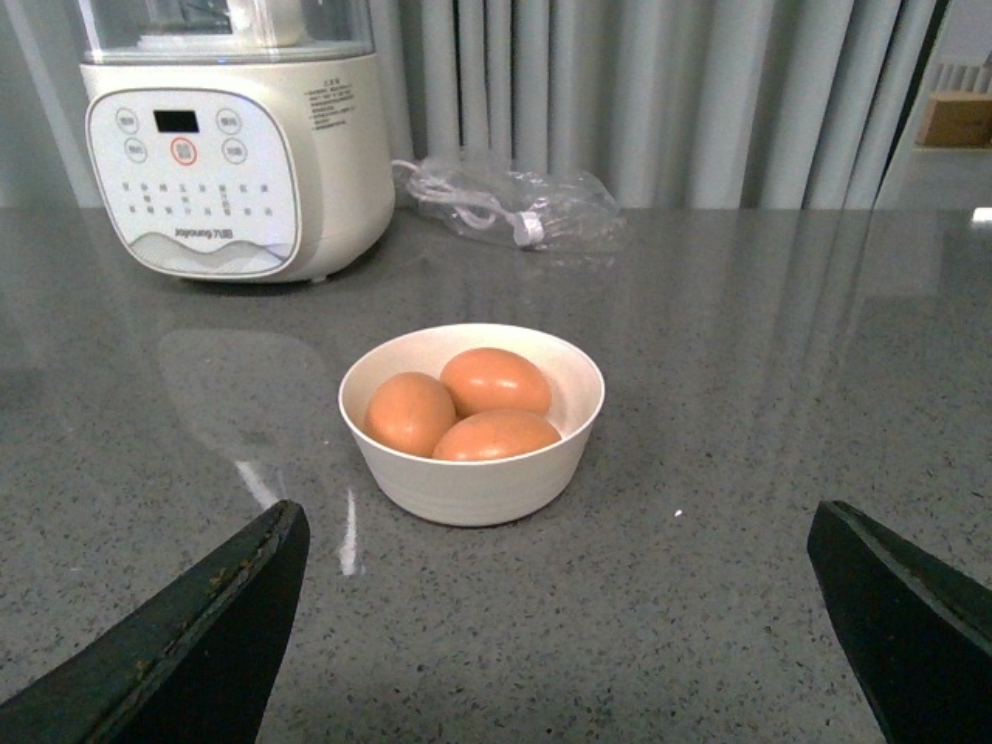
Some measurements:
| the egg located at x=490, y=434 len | 0.05 m. |
